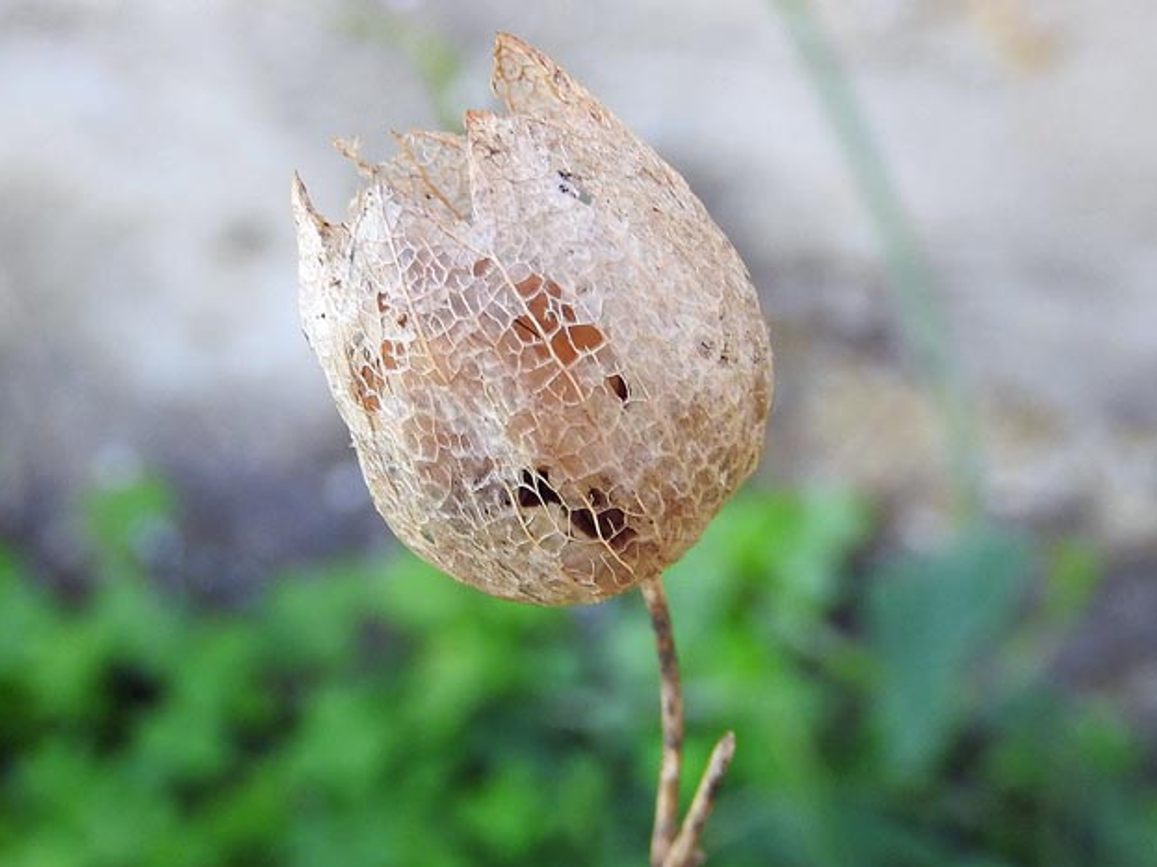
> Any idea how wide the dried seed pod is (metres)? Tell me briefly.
Maybe 0.019 m.
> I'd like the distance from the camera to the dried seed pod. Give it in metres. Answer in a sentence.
The depth is 0.091 m.
